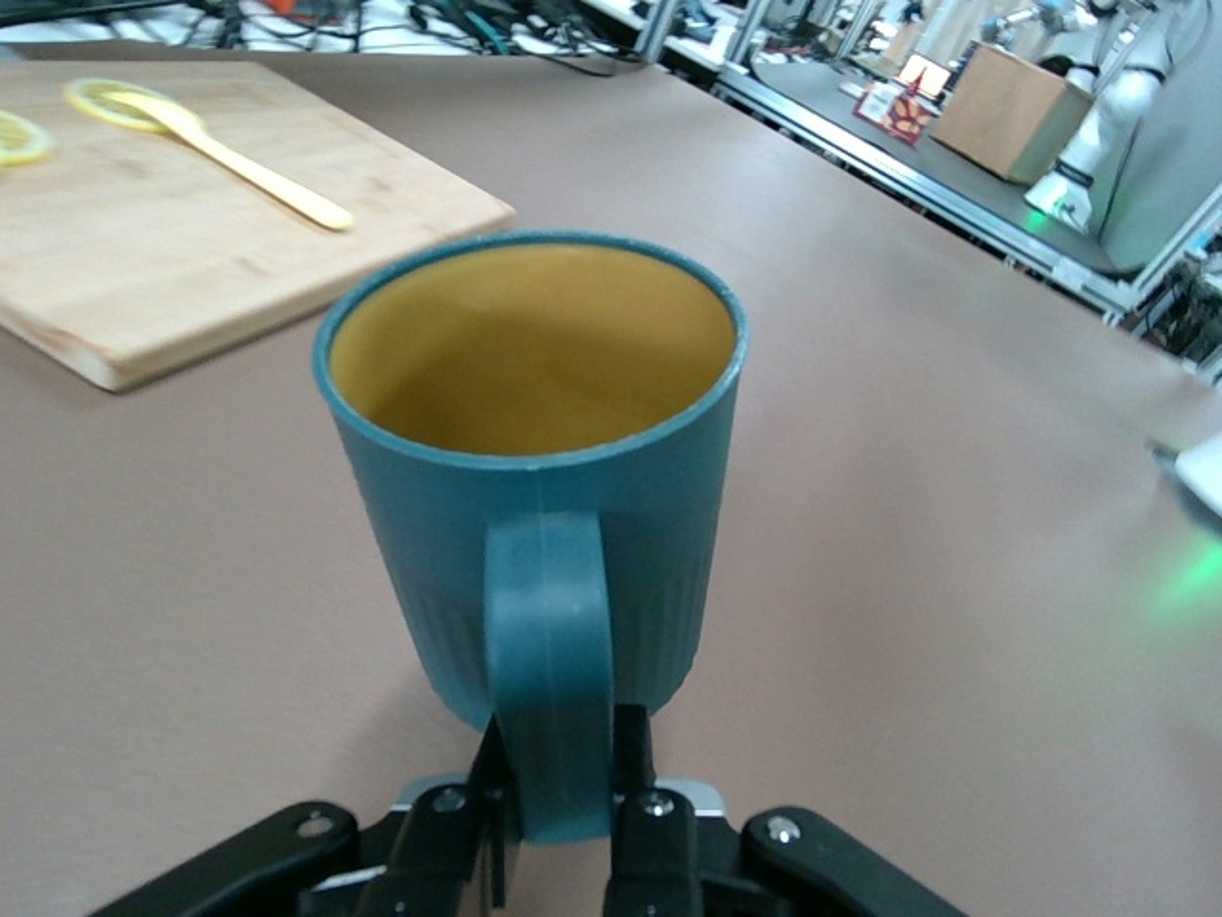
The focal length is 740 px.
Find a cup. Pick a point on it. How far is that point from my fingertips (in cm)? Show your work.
Where the fingertips would meet: pixel (570, 746), depth ≈ 16.4 cm
Cup: pixel (527, 386), depth ≈ 17.4 cm
Forward = object depth - fingertip depth = 17.4 - 16.4 = 1.0 cm
Right of the fingertips ≈ -1.0 cm
Down from the fingertips ≈ -8.1 cm
Distance = √(forward² + right² + down²) = √(1.0² + (-1.0)² + (-8.1)²) = 8.2 cm
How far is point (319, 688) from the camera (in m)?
0.230
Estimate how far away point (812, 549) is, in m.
0.398
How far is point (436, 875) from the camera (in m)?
0.094
